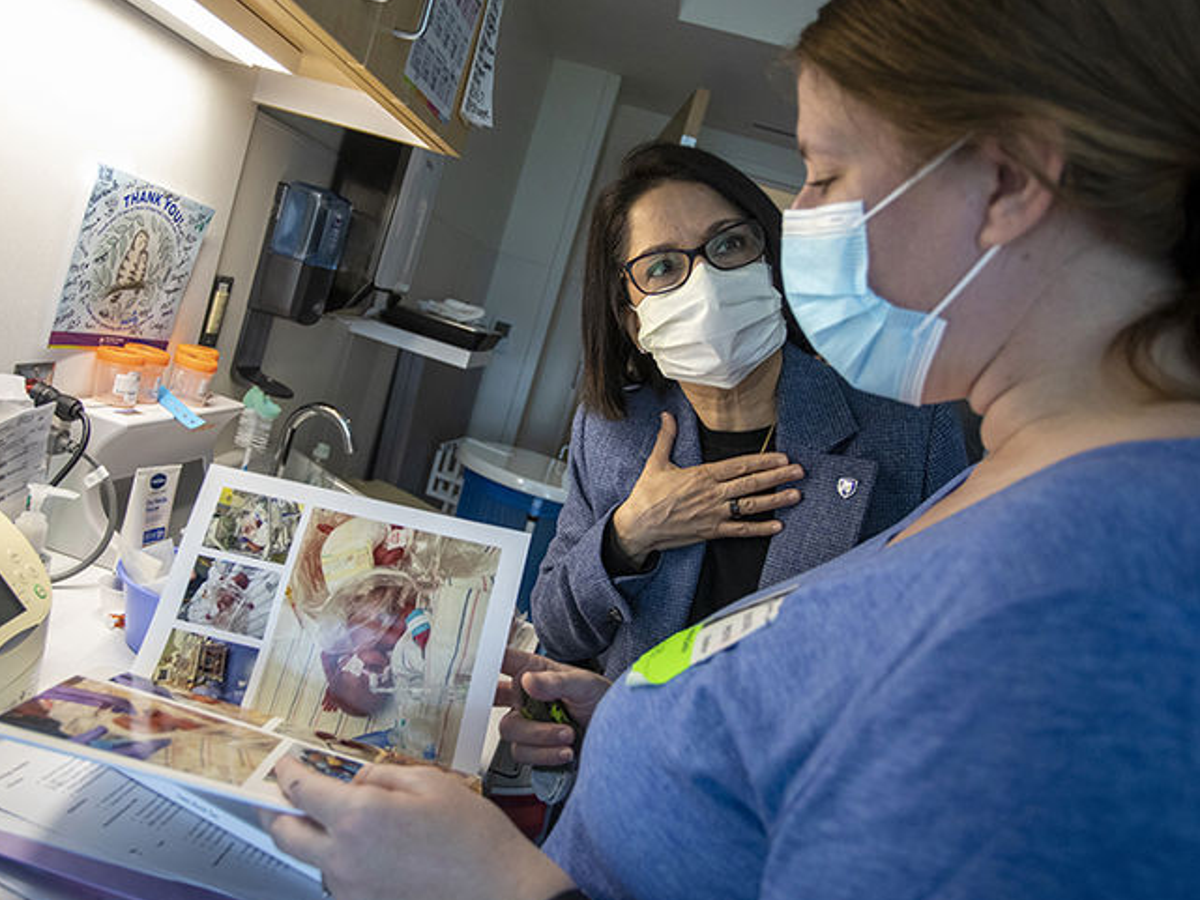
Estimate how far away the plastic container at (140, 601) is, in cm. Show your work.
Endpoints: (122, 565), (134, 652)
Actual size ≈ 9.9 cm
Apparent size = √((134 - 122)² + (652 - 565)²) = 88 px
Focal length ≈ 870 px
Distance = focal length × actual size / apparent size = 870 × 9.9 / 88 = 97.9 cm
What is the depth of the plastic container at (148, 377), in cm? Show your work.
Endpoints: (144, 344), (144, 404)
Actual size ≈ 9.3 cm
Apparent size = 404 - 344 = 60 px
Distance = focal length × actual size / apparent size = 870 × 9.3 / 60 = 134.9 cm
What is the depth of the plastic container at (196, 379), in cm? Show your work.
Endpoints: (204, 346), (188, 405)
Actual size ≈ 10.2 cm
Apparent size = √((204 - 188)² + (405 - 346)²) = 61 px
Distance = focal length × actual size / apparent size = 870 × 10.2 / 61 = 145.5 cm
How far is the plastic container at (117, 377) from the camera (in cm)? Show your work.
Endpoints: (117, 347), (117, 407)
Actual size ≈ 9.0 cm
Apparent size = 407 - 347 = 60 px
Distance = focal length × actual size / apparent size = 870 × 9.0 / 60 = 130.5 cm
